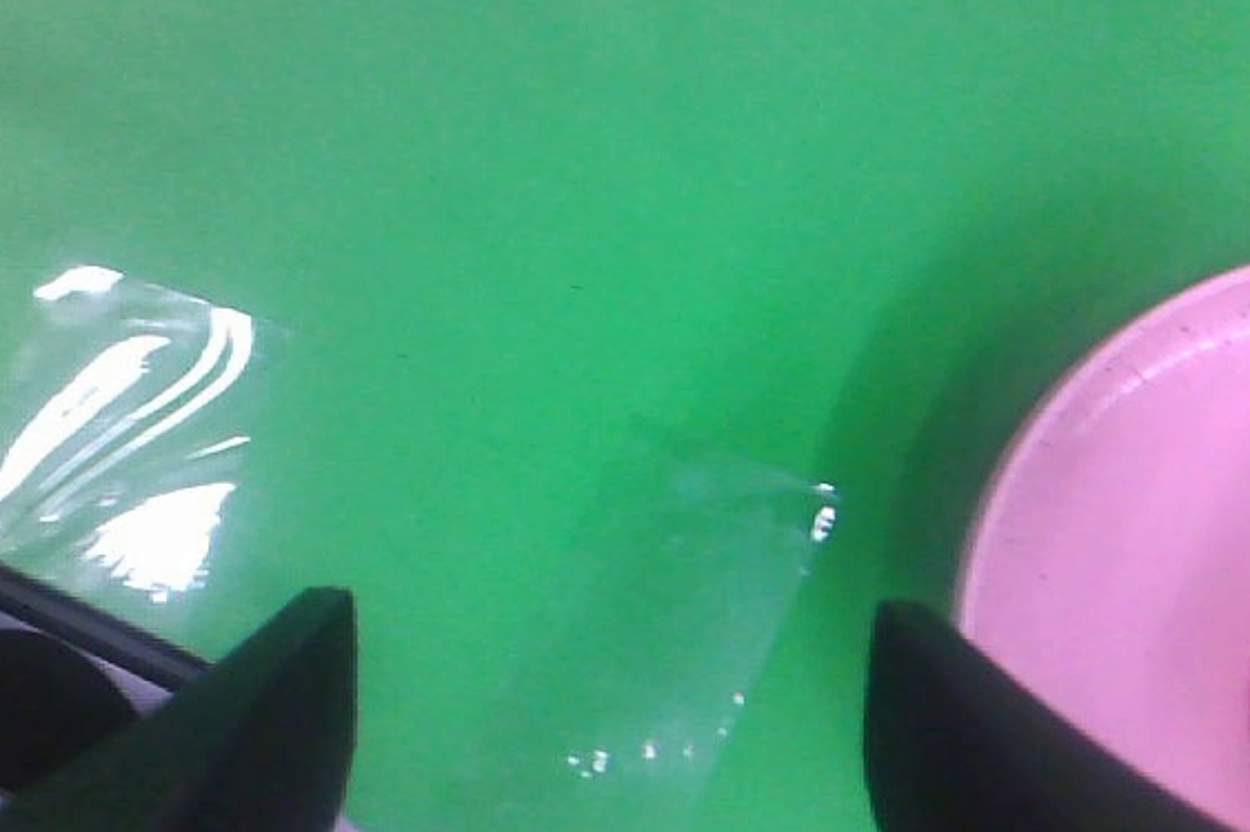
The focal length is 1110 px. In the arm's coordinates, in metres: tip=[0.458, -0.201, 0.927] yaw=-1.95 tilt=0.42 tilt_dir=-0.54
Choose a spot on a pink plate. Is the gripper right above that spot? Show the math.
Pink plate: at (1157, 562)
Spot straight below the gripper: (564, 543)
Offset right in the image ≈ 0.149 m
Offset up in the image ≈ -0.003 m
Image right, in the arm's axes = (cos(yaw), sin(yaw)) = (cos(-1.95), sin(-1.95)) = (-0.370, -0.929)
Image up, in the arm's axes = (-sin(yaw), cos(yaw)) = (0.929, -0.370)
Move = offset right × image right + offset up × image up = 0.149 × (-0.370, -0.929) + (-0.003) × (0.929, -0.370) = (-0.058, -0.137) m
Target = tip + move = (0.458, -0.201) + (-0.058, -0.137) = (0.400, -0.338) m
Length of the move = √((-0.058)² + (-0.137)²) = 0.149 m
Lined up (within 0.02 m)? 0.149 ≥ 0.02, so no
